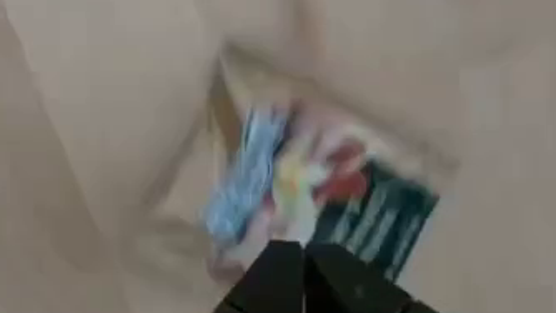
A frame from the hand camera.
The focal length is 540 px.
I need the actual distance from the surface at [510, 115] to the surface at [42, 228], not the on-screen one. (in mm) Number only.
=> 144
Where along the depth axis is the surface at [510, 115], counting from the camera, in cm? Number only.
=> 17.3
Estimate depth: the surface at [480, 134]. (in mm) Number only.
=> 171
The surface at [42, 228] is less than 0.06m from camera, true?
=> nope
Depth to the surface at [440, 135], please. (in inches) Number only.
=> 6.6
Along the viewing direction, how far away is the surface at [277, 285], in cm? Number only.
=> 7.9
